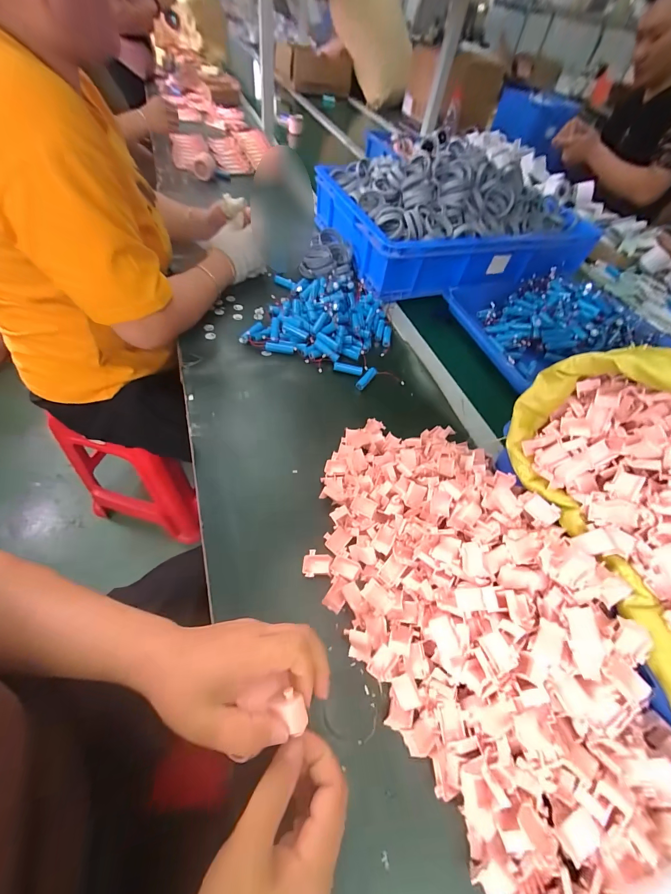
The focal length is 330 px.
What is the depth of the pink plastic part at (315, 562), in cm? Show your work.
Edge pixels: (302, 562), (331, 562)
True size ≈ 3.3 cm
Apparent size = 331 − 302 = 29 px
Depth = focal length × true size ÷ apparent size = 330 × 3.3 ÷ 29 = 37.6 cm
